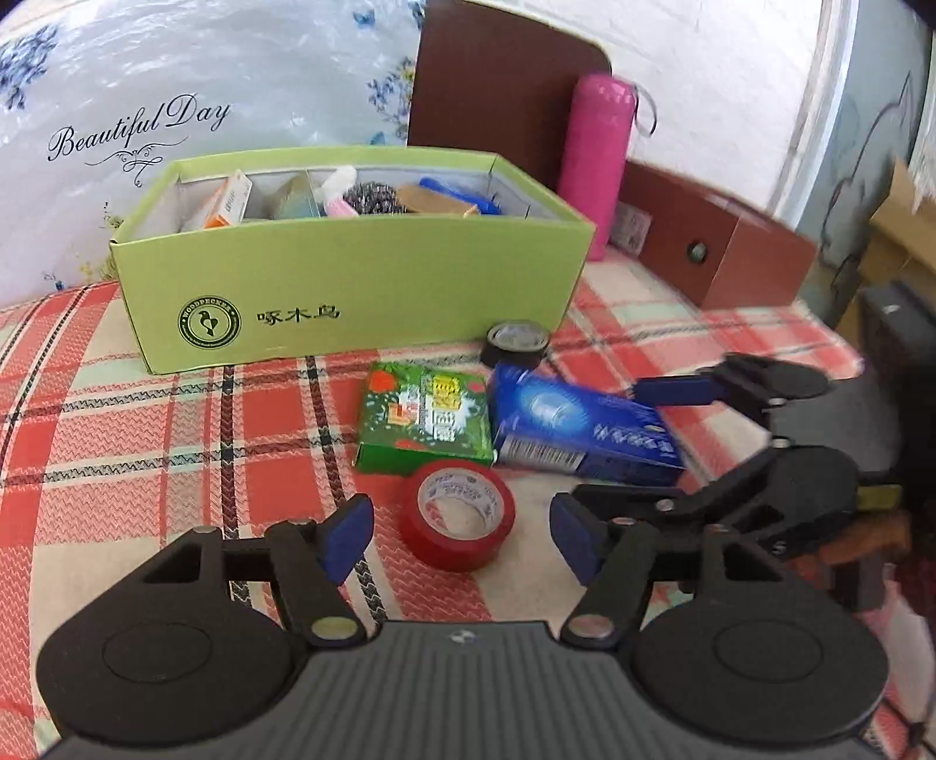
1. Is the red tape roll wider than 20 mm in width?
yes
2. Given the red tape roll, is the pink bottle down or up from it in the picture?
up
3. The red tape roll is fixed in place; which horizontal direction should the brown box near (749, 259) be shifted to reach it?
left
4. Thinking about the pink bottle, would the red tape roll need to go farther away from the camera or closer to the camera to end up in the same spot?
farther
5. Horizontal direction for moving the small green box near (420, 415) to the brown box near (749, 259)? (left/right)
right
6. If the robot picked up the red tape roll, would it need to carry it left or right to reach the plaid cloth near (115, 458)?
left
7. From the camera's point of view, does the brown box near (749, 259) need to move closer or farther to get to the plaid cloth near (115, 458)?
closer
